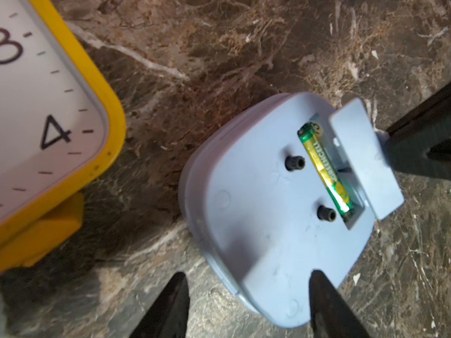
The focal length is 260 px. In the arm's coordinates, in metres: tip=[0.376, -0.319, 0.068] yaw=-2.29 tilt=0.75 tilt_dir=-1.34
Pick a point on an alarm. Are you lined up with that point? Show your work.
Alarm: pixel (268, 233)
Spot straight below the gripper: (235, 275)
Error right in the picture: about 0.016 m
Error up in the picture: about 0.014 m
Picture right, in the arm's axes = (cos(yaw), sin(yaw)) = (cos(-2.29), sin(-2.29)) = (-0.659, -0.752)
Picture up, in the arm's axes = (-sin(yaw), cos(yaw)) = (0.752, -0.659)
Move = error right * picture right + error up * picture up = 0.016 * (-0.659, -0.752) + 0.014 * (0.752, -0.659) = (0.000, -0.021) m
Target = tip + move = (0.376, -0.319) + (0.000, -0.021) = (0.376, -0.340) m
Length of the move = sqrt(0.000^2 + (-0.021)^2) = 0.021 m
Lined up (within 0.02 m)? 0.021 >= 0.02, so no
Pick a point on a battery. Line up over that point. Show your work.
Battery: pixel (324, 165)
Spot straight below the gripper: (235, 275)
Error right in the picture: about 0.047 m
Error up in the picture: about 0.042 m
Picture right, in the arm's axes = (cos(yaw), sin(yaw)) = (cos(-2.29), sin(-2.29)) = (-0.659, -0.752)
Picture up, in the arm's axes = (-sin(yaw), cos(yaw)) = (0.752, -0.659)
Move = error right * picture right + error up * picture up = 0.047 * (-0.659, -0.752) + 0.042 * (0.752, -0.659) = (0.001, -0.063) m
Target = tip + move = (0.376, -0.319) + (0.001, -0.063) = (0.377, -0.382) m
Length of the move = sqrt(0.001^2 + (-0.063)^2) = 0.063 m
Already lined up (within 0.02 m)? 0.063 >= 0.02, so no
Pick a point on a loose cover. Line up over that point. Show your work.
Loose cover: pixel (364, 156)
Spot straight below the gripper: (235, 275)
Error right in the picture: about 0.057 m
Error up in the picture: about 0.044 m
Picture right, in the arm's axes = (cos(yaw), sin(yaw)) = (cos(-2.29), sin(-2.29)) = (-0.659, -0.752)
Picture up, in the arm's axes = (-sin(yaw), cos(yaw)) = (0.752, -0.659)
Move = error right * picture right + error up * picture up = 0.057 * (-0.659, -0.752) + 0.044 * (0.752, -0.659) = (-0.004, -0.072) m
Target = tip + move = (0.376, -0.319) + (-0.004, -0.072) = (0.372, -0.391) m
Length of the move = sqrt((-0.004)^2 + (-0.072)^2) = 0.072 m
Already lined up (within 0.02 m)? 0.072 >= 0.02, so no
